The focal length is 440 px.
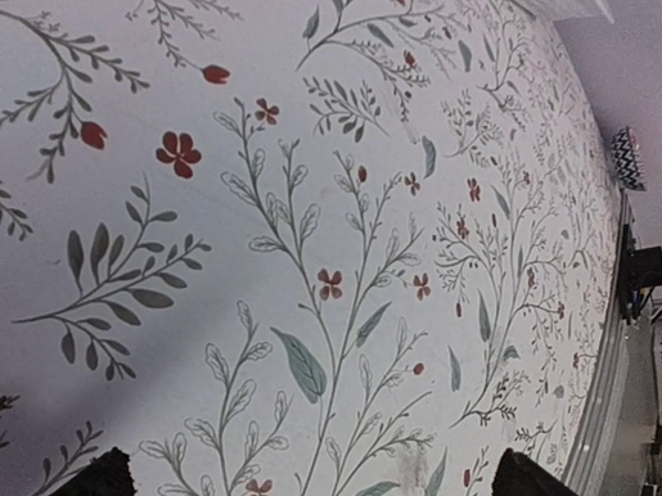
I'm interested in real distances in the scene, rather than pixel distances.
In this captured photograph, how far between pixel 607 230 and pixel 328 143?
0.535m

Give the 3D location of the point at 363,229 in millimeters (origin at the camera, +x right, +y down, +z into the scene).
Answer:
(15, -8, 198)

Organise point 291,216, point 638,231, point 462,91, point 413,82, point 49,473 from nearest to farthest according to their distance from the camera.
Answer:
point 49,473 → point 291,216 → point 413,82 → point 462,91 → point 638,231

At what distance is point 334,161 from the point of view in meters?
0.194

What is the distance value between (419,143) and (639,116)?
663 mm

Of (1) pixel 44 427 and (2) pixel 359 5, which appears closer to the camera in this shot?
(1) pixel 44 427

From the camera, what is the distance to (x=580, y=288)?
0.407 metres

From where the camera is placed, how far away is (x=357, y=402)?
0.585 ft

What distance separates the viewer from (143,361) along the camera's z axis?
12.3 cm

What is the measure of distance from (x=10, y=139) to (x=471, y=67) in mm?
316

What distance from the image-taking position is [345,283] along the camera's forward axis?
0.185 m

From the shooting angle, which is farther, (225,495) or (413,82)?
(413,82)

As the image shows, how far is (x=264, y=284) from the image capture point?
0.520 feet

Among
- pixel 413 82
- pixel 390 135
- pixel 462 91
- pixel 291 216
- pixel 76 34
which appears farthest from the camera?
pixel 462 91

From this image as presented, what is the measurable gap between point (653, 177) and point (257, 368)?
0.856 metres

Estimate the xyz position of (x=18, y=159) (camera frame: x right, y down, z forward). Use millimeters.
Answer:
(-93, -27, 106)

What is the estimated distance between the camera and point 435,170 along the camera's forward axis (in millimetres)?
248

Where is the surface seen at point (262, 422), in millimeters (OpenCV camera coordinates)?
(-24, 62, 147)

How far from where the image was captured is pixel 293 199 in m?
0.174

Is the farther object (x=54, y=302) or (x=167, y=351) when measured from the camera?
(x=167, y=351)

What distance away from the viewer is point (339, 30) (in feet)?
0.707

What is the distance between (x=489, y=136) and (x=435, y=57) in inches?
2.91

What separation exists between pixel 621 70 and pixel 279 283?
2.495ft
